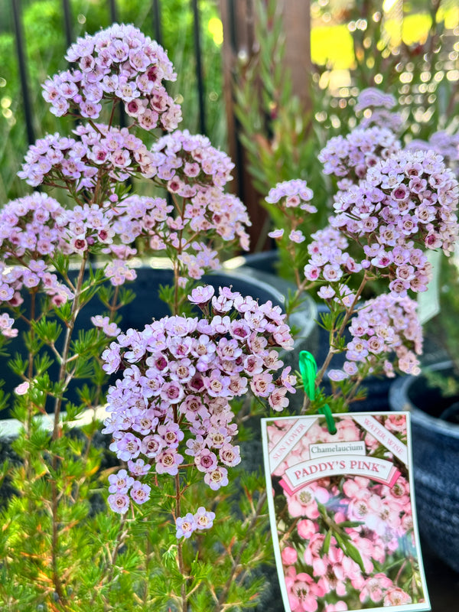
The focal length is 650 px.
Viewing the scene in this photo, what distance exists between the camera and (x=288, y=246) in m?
0.74

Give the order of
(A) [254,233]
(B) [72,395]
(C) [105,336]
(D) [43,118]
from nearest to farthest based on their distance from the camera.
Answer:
(C) [105,336] < (B) [72,395] < (A) [254,233] < (D) [43,118]

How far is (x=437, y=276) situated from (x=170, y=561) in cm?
65

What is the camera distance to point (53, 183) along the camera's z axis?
2.03 ft

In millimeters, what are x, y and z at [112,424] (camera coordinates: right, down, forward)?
(-83, 85, 463)

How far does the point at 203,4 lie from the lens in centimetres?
358

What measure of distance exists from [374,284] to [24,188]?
143 centimetres

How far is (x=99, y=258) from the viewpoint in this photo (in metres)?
1.73

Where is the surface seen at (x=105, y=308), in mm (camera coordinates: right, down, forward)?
(-209, 4, 1092)

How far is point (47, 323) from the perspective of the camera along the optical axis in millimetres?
701

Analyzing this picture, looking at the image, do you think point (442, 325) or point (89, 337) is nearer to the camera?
point (89, 337)

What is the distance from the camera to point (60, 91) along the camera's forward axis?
1.88 ft

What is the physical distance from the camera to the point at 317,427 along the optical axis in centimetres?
60

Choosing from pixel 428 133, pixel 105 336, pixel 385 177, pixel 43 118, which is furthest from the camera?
pixel 43 118

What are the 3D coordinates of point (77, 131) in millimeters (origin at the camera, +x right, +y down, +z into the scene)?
(-141, -162, 604)

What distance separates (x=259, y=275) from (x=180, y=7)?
2795 mm

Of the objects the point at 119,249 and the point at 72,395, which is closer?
the point at 119,249

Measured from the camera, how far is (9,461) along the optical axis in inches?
26.7

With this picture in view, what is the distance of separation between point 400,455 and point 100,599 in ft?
0.97

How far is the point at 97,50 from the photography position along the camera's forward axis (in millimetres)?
555

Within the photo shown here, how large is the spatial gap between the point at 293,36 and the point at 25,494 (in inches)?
51.8

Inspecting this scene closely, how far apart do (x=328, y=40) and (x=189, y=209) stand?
3585 mm

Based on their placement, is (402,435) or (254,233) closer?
(402,435)
